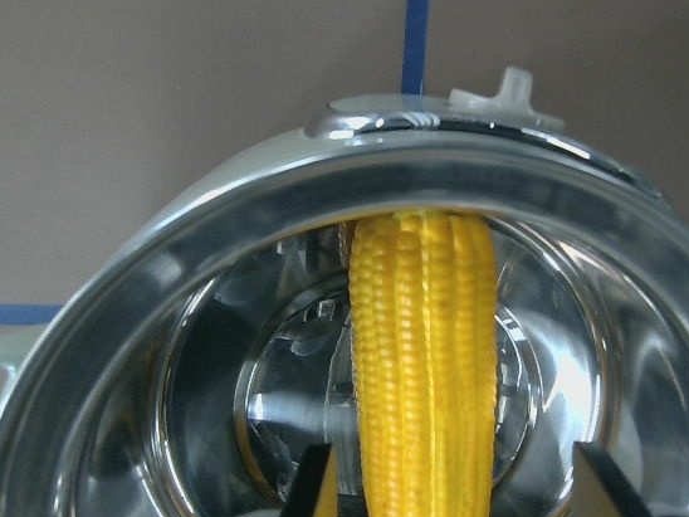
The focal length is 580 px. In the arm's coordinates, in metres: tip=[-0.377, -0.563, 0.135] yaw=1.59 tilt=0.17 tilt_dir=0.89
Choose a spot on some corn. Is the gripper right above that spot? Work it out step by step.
Corn: pixel (423, 288)
Where the gripper would land: (426, 406)
Error right in the image: about 0.000 m
Error up in the image: about 0.041 m
Image right, in the arm's axes = (cos(yaw), sin(yaw)) = (cos(1.59), sin(1.59)) = (-0.019, 1.000)
Image up, in the arm's axes = (-sin(yaw), cos(yaw)) = (-1.000, -0.019)
Move = error right * image right + error up * image up = 0.000 * (-0.019, 1.000) + 0.041 * (-1.000, -0.019) = (-0.041, -0.001) m
New position = tip + move = (-0.377, -0.563) + (-0.041, -0.001) = (-0.418, -0.564) m
Distance to move = sqrt((-0.041)^2 + (-0.001)^2) = 0.041 m
Lined up (within 0.02 m)? 0.041 >= 0.02, so no
